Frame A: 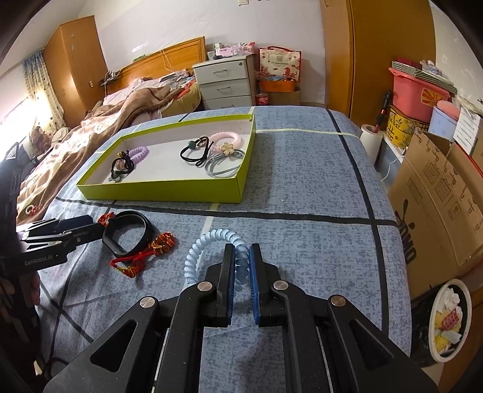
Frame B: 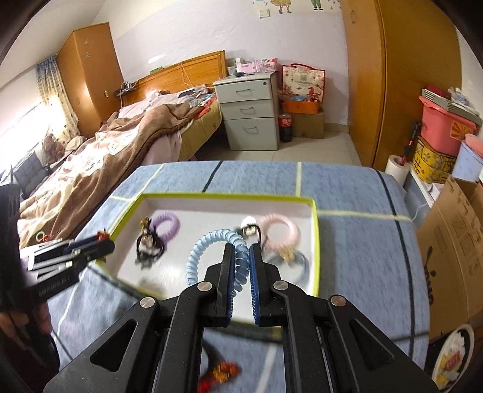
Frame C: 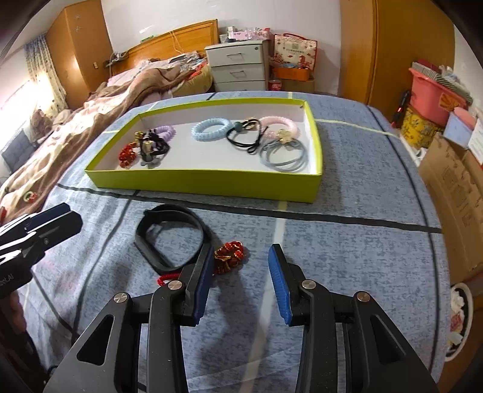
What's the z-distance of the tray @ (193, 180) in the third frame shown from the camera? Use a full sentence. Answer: From the lens, the tray @ (193, 180) in the third frame shown is about 153 millimetres away.
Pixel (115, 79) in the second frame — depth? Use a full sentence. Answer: The estimated depth of pixel (115, 79) in the second frame from the camera is 1537 millimetres.
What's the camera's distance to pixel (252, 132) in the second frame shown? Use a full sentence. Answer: The camera is separated from pixel (252, 132) in the second frame shown by 1296 millimetres.
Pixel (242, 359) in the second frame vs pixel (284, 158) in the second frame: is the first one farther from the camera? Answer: No
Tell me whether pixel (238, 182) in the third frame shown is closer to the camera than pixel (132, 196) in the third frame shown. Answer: Yes
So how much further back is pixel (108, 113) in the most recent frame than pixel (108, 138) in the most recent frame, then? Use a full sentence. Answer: The depth of pixel (108, 113) in the most recent frame exceeds that of pixel (108, 138) in the most recent frame by 347 millimetres.
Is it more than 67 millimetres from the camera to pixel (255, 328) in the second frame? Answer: Yes
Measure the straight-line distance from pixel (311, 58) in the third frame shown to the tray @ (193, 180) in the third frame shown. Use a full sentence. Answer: Pixel (311, 58) in the third frame shown and the tray @ (193, 180) in the third frame shown are 1548 millimetres apart.
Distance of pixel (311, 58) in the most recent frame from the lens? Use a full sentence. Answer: Pixel (311, 58) in the most recent frame appears at a camera distance of 1047 millimetres.
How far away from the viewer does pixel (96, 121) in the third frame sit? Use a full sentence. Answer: Pixel (96, 121) in the third frame has a depth from the camera of 548 millimetres.
